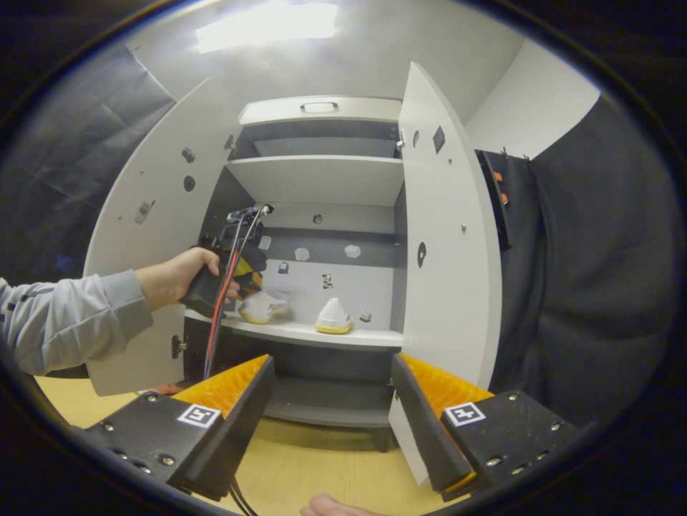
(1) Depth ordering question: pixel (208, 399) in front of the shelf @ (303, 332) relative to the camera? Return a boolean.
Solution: True
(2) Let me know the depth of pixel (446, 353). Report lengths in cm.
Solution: 19.8 cm
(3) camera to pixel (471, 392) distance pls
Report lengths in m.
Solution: 0.082 m
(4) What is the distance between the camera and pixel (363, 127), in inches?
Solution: 22.0 in
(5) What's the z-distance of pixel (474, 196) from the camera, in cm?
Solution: 17.4 cm
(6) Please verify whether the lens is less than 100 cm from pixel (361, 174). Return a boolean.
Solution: True
